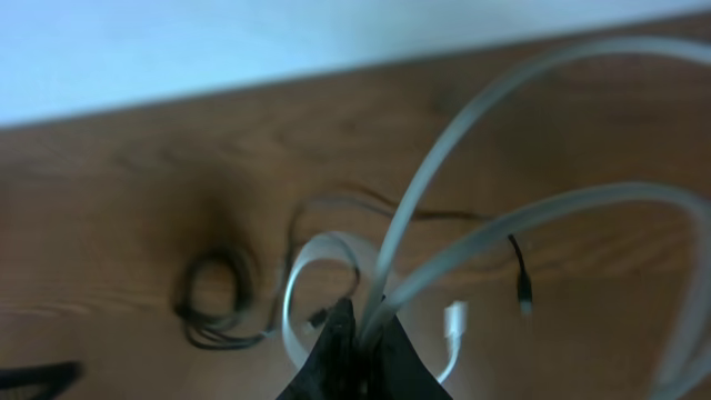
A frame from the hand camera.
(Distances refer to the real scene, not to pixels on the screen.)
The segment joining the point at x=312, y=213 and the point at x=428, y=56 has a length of 30.2 centimeters.
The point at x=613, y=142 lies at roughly 47.6 centimeters from the camera.
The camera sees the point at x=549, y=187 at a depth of 47.4 centimeters.
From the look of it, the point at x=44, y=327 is 54.1 centimeters from the camera.
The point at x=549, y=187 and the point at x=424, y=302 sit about 22.4 centimeters from each other.
